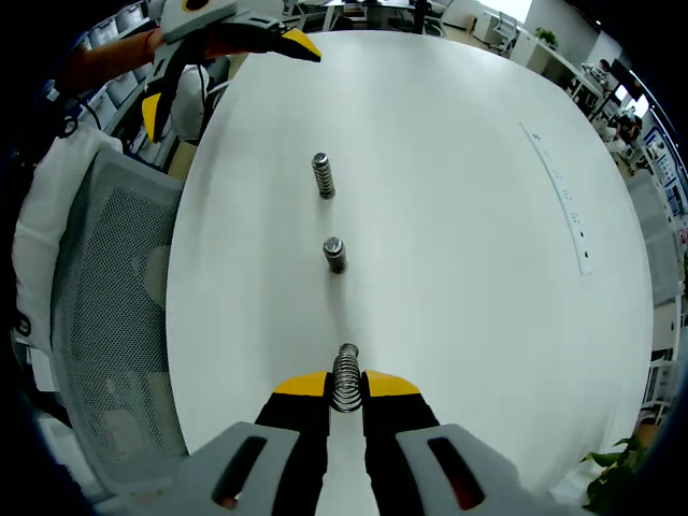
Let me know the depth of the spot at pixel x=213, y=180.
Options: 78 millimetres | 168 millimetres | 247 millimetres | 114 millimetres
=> 247 millimetres
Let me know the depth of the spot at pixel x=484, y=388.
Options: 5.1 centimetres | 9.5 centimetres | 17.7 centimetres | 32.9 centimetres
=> 17.7 centimetres
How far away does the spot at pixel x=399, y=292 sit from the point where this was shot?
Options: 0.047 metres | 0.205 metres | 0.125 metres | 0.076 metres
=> 0.205 metres
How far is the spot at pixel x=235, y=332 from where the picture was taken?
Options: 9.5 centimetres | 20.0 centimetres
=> 20.0 centimetres
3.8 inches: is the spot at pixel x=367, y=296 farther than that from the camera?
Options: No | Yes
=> Yes
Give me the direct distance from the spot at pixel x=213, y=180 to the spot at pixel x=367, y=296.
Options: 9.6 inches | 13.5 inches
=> 9.6 inches
